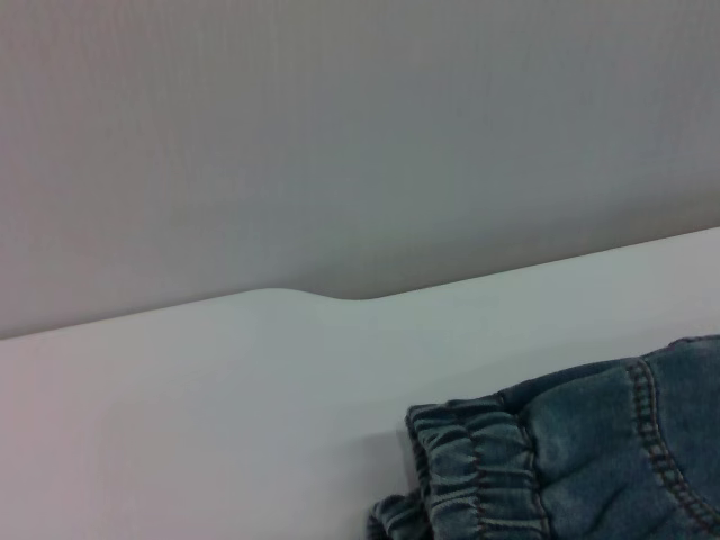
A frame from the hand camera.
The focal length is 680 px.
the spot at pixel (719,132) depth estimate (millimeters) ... 399
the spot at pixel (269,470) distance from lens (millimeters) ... 306
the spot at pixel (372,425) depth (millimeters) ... 321
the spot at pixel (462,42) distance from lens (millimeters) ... 302
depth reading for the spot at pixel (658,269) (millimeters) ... 392
